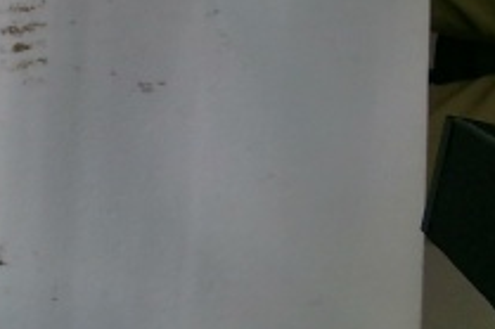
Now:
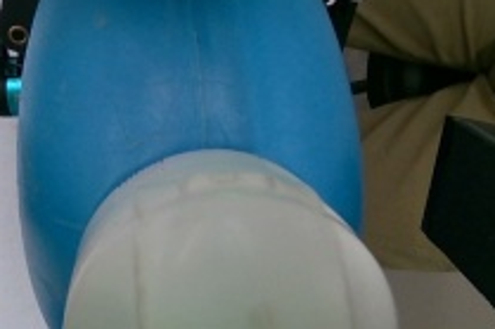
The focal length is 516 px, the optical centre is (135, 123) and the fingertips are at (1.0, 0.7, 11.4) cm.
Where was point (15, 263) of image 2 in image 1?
[67, 213]
